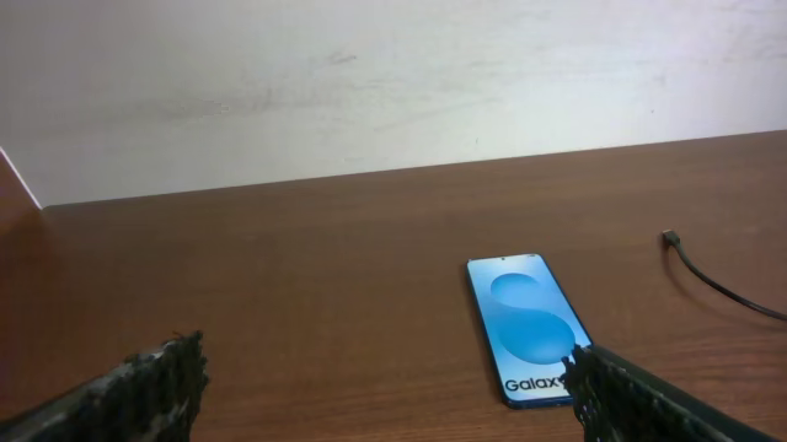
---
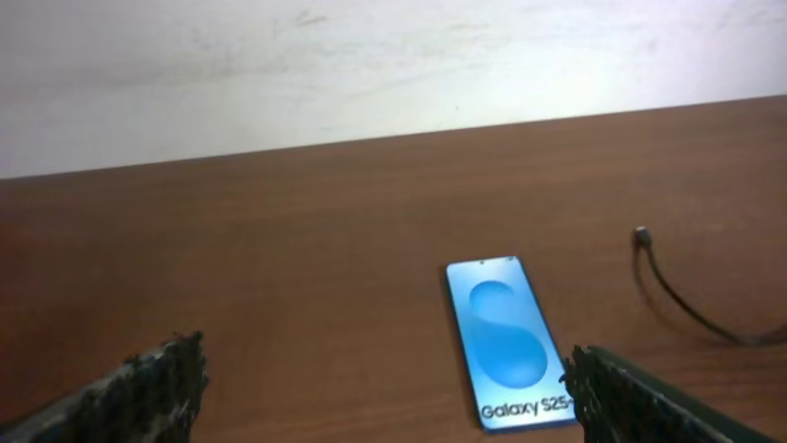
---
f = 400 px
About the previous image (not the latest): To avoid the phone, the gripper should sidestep left.
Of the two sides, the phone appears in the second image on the right.
